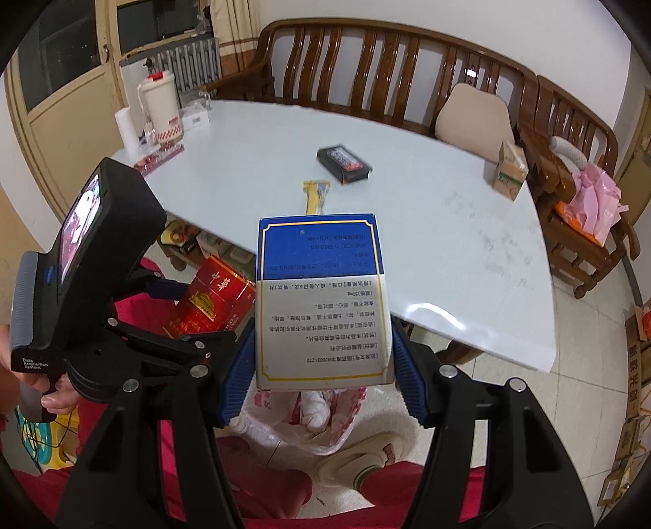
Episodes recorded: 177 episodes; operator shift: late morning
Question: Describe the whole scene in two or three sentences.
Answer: A gripper holds a blue and white box in front of a white table in a tiled room. Wooden seating with slatted backs stands behind the table, which has a white jug, a small black box and a few other items on it. A person in red trousers is partly visible at the bottom, near a basket lined with a pink bag.

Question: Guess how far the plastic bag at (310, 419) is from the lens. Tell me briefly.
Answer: Relative to the camera, the plastic bag at (310, 419) sits at a depth of 54.6 cm.

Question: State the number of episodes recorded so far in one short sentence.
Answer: So far, 177 episodes have been recorded.

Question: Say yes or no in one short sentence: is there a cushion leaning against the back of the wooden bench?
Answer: Yes, a cushion is leaning against the bench's back.

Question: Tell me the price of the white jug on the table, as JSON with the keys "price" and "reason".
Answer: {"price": null, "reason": "The photo doesn't show what the jug cost."}

